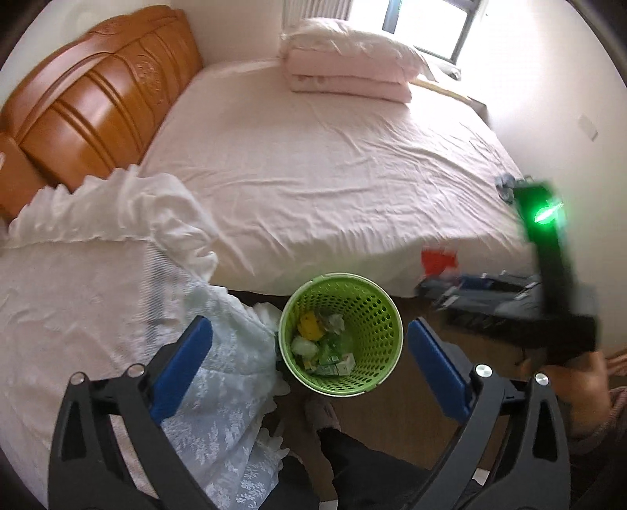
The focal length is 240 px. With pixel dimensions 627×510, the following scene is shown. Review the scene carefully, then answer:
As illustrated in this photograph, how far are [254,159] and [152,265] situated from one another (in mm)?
594

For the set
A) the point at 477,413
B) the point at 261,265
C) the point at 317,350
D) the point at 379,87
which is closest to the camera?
the point at 477,413

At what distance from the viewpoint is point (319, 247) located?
0.583 metres

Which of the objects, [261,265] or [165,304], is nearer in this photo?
[165,304]

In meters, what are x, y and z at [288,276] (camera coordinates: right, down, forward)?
(-0.050, 0.049, 0.584)

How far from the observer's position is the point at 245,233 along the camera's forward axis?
1.908ft

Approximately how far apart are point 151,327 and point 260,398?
1.260 feet

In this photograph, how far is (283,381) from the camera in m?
0.644

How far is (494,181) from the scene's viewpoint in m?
0.822

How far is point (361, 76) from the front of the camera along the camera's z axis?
33.93 inches

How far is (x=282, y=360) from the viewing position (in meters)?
0.684

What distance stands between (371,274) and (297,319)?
0.226 metres

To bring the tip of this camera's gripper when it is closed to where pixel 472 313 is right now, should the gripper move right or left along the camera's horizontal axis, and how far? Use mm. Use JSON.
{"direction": "right", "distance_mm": 107}

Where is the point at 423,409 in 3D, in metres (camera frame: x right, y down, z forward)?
(0.534, 0.710, 0.859)

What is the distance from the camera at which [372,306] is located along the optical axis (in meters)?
0.566

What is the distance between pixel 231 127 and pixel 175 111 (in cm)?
35.6

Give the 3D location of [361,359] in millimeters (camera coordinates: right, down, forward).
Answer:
(147, 284, 613)

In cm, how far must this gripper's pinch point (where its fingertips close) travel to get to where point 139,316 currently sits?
16.1

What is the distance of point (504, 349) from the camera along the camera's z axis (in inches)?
39.43

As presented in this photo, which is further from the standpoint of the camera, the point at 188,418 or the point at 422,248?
the point at 422,248

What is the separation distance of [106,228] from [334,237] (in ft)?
1.600

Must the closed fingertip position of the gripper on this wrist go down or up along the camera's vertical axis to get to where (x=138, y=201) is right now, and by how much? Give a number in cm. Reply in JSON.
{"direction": "up", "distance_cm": 9.5}

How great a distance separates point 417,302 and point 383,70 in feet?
3.669

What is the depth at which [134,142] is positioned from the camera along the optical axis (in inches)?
23.94

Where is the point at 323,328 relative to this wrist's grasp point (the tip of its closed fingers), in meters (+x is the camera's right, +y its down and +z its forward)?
(0.042, 0.166, 0.527)

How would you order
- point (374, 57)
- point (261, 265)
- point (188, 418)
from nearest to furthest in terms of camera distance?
point (188, 418)
point (261, 265)
point (374, 57)

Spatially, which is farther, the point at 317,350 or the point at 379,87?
the point at 379,87
